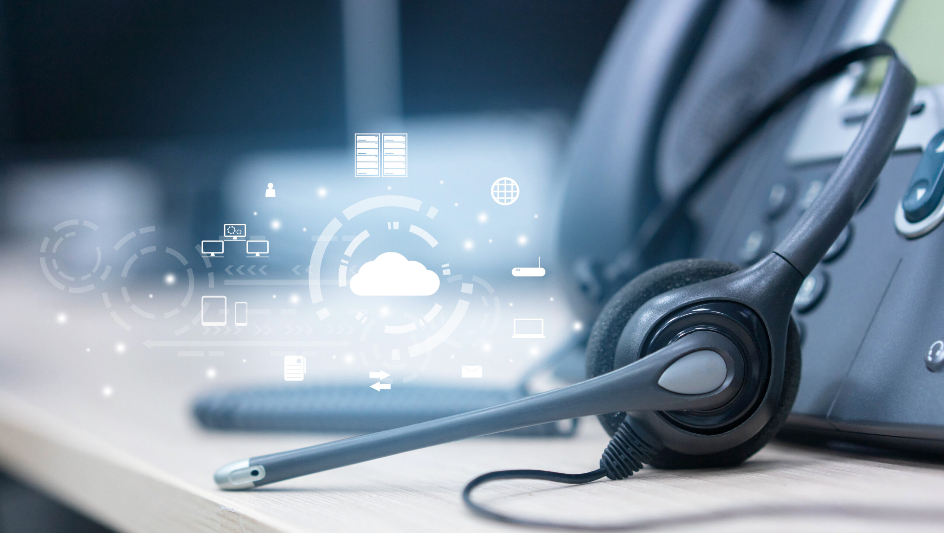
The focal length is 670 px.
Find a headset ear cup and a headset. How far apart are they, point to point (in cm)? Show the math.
Headset ear cup: pixel (634, 303), depth ~ 18.8 cm
Headset: pixel (667, 335), depth ~ 17.0 cm
Gap across the image ~ 0.8 cm
Depth gap = 18.8 - 17.0 = 1.8 cm
Straight-line distance = sqrt(gap across the image**2 + depth gap**2) = sqrt(0.8**2 + 1.8**2) = 2.0 cm
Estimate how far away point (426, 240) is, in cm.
22.9
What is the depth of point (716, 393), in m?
0.164
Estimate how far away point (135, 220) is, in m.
0.252
